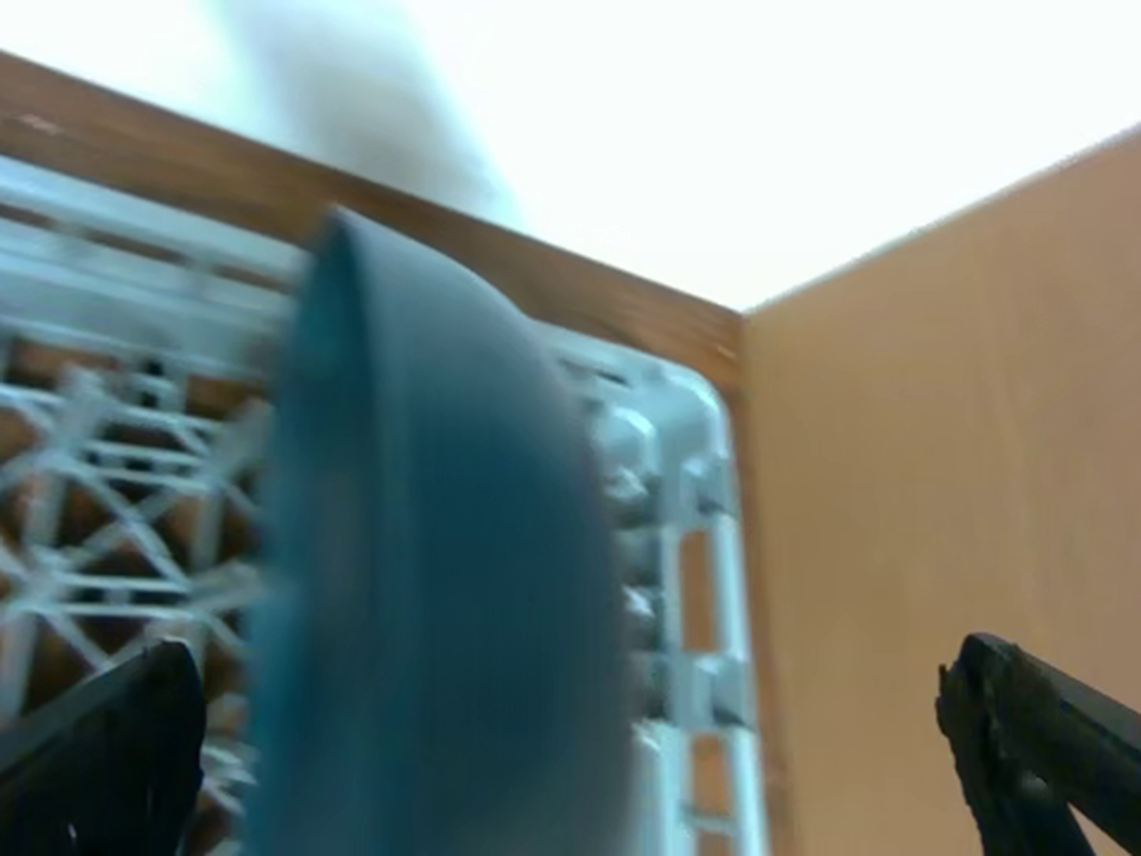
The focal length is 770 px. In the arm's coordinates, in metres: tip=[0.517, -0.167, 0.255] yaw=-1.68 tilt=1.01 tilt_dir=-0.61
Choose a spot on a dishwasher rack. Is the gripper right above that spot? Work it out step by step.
Dishwasher rack: pixel (51, 317)
Where the gripper would land: (525, 709)
Error right in the picture ≈ -0.063 m
Error up in the picture ≈ 0.136 m
Picture right, in the arm's axes = (cos(yaw), sin(yaw)) = (cos(-1.68), sin(-1.68)) = (-0.109, -0.994)
Picture up, in the arm's axes = (-sin(yaw), cos(yaw)) = (0.994, -0.109)
Move = error right × picture right + error up × picture up = -0.063 × (-0.109, -0.994) + 0.136 × (0.994, -0.109) = (0.142, 0.048) m
New position = tip + move = (0.517, -0.167) + (0.142, 0.048) = (0.659, -0.119) m
Length of the move = √(0.142² + 0.048²) = 0.150 m
Lined up (within 0.02 m)? 0.150 ≥ 0.02, so no
